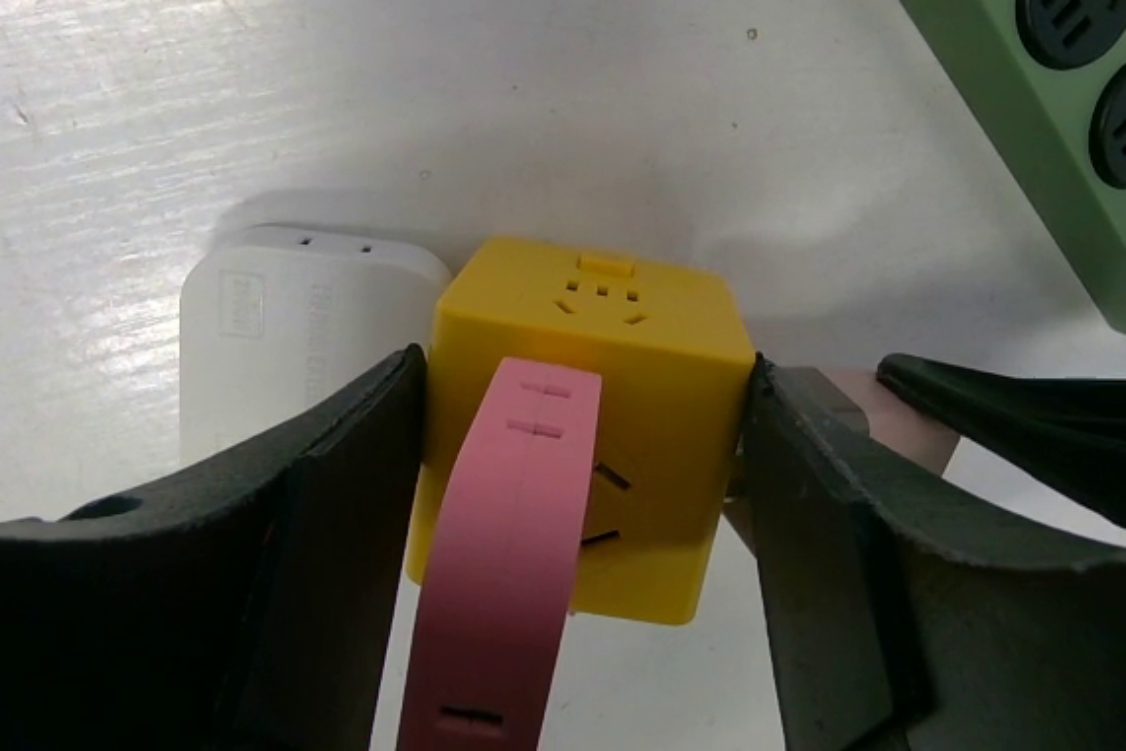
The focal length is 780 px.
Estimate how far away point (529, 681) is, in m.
0.086
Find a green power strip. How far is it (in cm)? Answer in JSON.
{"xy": [1097, 42], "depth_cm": 18.9}
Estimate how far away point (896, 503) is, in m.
0.081
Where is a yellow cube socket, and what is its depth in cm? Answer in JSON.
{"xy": [596, 328], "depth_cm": 13.4}
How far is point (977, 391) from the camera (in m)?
0.169
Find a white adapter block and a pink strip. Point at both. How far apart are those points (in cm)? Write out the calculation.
White adapter block: pixel (269, 328), depth ≈ 16.0 cm
Pink strip: pixel (503, 554), depth ≈ 8.7 cm
Gap in the image plane ≈ 6.4 cm
Depth gap = 16.0 - 8.7 = 7.3 cm
Distance = √(gap in the image plane² + depth gap²) = √(6.4² + 7.3²) = 9.7 cm
